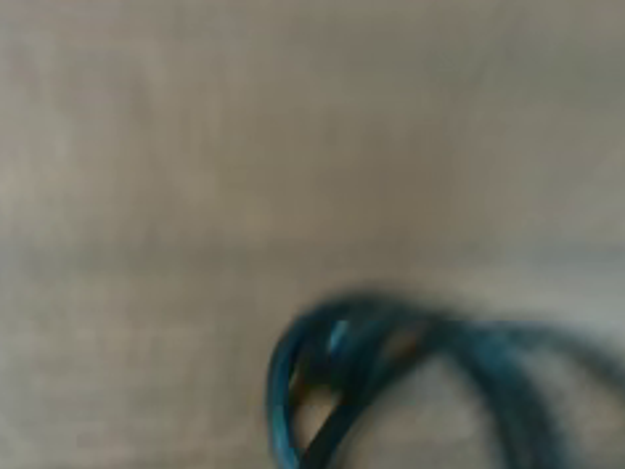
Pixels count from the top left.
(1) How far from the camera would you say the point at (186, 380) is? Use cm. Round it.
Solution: 20 cm
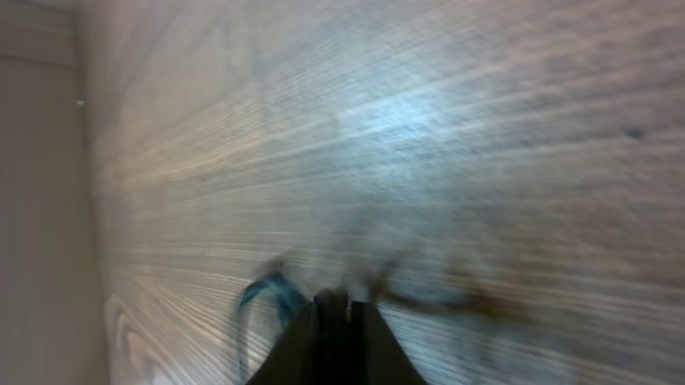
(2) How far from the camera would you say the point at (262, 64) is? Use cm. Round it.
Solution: 21 cm
